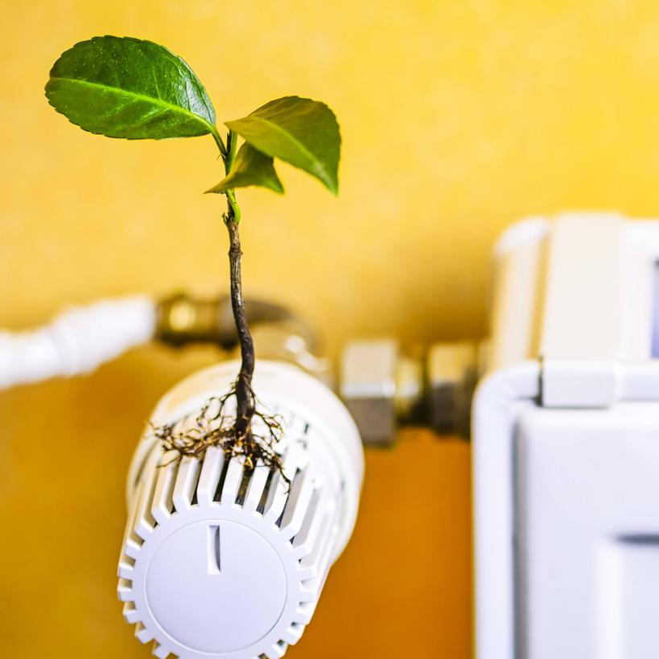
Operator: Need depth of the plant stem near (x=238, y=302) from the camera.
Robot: 13.6 inches
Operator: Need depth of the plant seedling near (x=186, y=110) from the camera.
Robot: 13.1 inches
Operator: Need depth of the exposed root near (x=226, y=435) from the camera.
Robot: 14.3 inches
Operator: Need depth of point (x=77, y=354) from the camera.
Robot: 19.3 inches
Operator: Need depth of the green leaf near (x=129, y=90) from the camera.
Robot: 12.9 inches
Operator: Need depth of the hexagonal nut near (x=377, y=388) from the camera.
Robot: 17.8 inches
